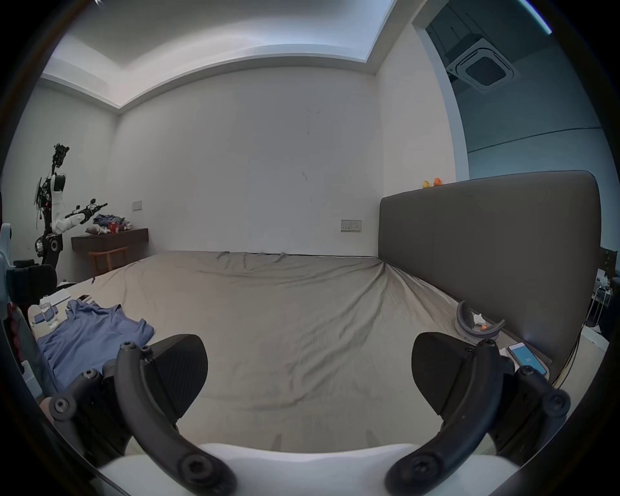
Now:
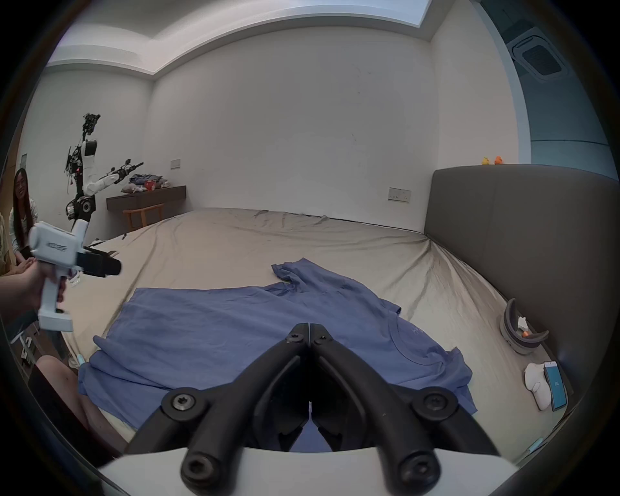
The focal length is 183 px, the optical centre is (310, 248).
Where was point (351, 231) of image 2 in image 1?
[309, 265]
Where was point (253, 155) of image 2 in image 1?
[212, 198]
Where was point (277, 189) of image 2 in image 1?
[236, 231]
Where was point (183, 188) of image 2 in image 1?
[145, 231]
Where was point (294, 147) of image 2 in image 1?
[250, 188]
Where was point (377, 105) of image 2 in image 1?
[325, 143]
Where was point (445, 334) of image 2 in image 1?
[401, 343]
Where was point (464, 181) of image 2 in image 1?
[408, 205]
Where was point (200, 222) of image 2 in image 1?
[165, 267]
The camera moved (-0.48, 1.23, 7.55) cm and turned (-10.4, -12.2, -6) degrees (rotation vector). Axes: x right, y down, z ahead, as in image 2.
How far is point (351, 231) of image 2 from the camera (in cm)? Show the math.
In image 1: (309, 265)
Lens distortion: small
With the camera's turn undone = (309, 265) rotated by (10.4, 12.2, 6) degrees = (348, 234)
Disparity in x = 348 - 351 = -3 px, too small to triangulate
Depth by eye ≈ 106.6 cm
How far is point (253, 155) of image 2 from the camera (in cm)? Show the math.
In image 1: (212, 198)
Lens distortion: too large to triangulate
Depth by eye ≈ 134.3 cm
